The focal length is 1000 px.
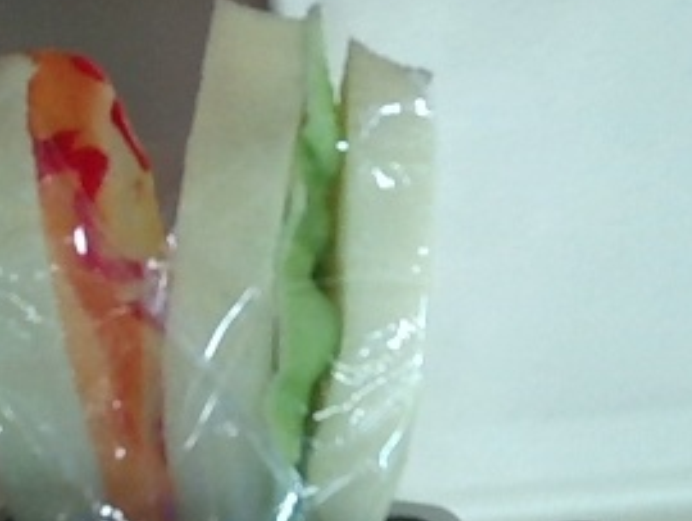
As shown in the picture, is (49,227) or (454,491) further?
(454,491)

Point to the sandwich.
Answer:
(206, 329)

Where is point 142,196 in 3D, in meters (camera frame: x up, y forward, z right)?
(0.008, 0.121, -0.025)

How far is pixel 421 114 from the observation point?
133 millimetres

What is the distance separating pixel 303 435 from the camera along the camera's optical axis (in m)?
0.12

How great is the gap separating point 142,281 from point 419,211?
3.6cm

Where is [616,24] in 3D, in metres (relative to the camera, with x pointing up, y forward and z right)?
(0.056, 0.234, 0.064)

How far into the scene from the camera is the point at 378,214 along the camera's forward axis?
12.6 cm

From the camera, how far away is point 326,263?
0.12 meters

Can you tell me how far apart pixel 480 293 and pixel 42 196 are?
17.6cm

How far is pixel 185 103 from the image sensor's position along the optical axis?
245 mm

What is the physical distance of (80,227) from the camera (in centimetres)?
11.4

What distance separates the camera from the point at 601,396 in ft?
0.97

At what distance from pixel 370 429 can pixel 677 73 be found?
160 millimetres

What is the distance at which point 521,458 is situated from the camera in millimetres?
306

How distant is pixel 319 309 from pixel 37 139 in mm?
39

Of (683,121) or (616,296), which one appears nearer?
(683,121)
